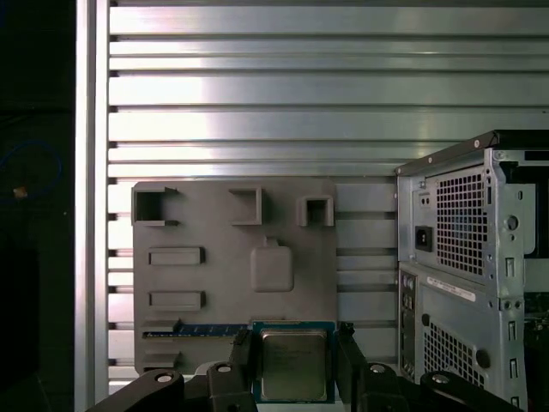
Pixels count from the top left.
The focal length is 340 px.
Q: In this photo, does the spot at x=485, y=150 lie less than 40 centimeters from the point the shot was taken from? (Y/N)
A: Y.
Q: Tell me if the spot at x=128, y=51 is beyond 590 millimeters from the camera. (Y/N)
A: N.
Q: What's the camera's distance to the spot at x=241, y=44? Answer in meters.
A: 0.379 meters.
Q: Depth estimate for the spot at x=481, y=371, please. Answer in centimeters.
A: 21.9 centimeters.
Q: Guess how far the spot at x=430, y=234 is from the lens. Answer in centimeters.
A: 31.9 centimeters.
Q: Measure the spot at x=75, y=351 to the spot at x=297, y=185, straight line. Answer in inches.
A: 12.1 inches.
